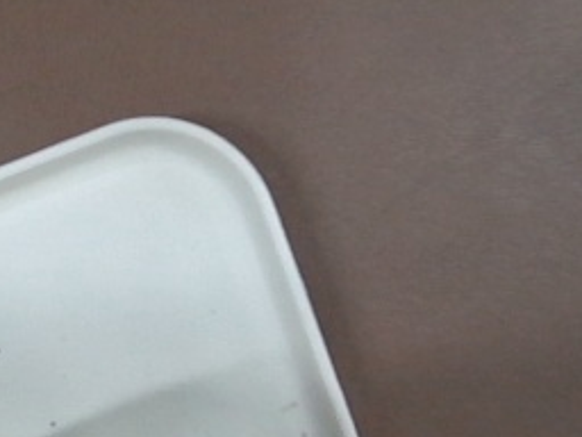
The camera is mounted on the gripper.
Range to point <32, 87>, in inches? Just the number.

9.3

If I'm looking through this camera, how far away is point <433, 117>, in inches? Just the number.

9.4

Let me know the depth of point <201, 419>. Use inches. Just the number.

9.1

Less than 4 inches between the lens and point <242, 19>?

no

